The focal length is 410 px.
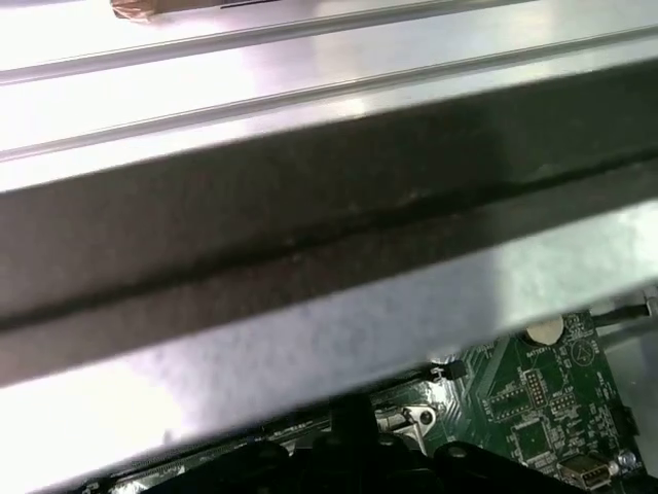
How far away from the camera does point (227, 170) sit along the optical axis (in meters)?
0.027

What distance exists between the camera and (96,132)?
0.193 meters

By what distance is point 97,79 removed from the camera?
197 mm

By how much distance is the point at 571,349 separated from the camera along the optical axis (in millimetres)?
193

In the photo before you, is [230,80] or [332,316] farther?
[230,80]

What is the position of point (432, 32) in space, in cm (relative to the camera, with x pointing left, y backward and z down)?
(-5.9, -22.7, -12.3)

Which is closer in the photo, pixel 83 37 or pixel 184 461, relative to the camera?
pixel 184 461

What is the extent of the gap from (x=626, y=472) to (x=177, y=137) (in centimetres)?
26.4

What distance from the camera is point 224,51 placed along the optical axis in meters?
0.208

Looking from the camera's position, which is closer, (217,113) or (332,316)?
(332,316)

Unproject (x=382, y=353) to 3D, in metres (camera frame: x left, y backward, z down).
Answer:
(-0.004, -0.028, 0.007)

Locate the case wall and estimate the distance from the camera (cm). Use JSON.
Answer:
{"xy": [309, 237], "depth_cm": 2.7}

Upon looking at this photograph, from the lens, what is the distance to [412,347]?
0.094ft

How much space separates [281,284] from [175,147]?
7.52 inches

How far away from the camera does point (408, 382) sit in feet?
0.581

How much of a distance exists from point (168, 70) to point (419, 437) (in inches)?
8.25

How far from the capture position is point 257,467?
8.2 cm
